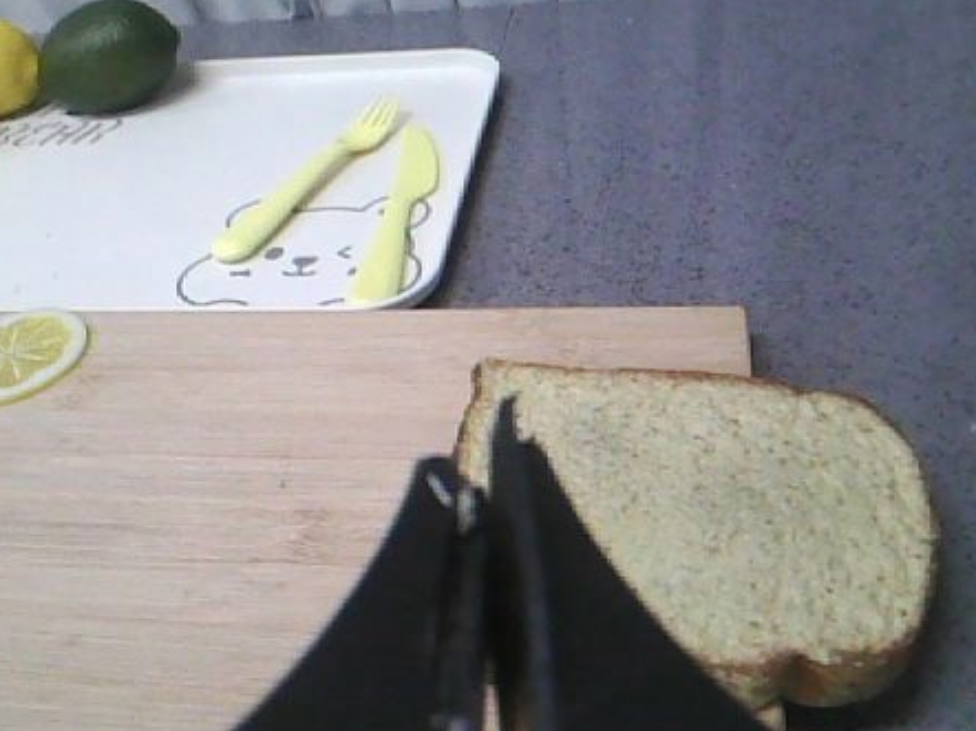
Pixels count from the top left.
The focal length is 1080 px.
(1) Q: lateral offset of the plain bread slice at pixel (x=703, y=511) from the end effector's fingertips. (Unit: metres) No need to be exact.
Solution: Looks like 0.07 m to the right.
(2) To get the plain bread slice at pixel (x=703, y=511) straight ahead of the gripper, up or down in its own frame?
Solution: Move the gripper down.
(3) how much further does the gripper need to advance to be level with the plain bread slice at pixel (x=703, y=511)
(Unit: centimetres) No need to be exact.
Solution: Estimated 17 cm.
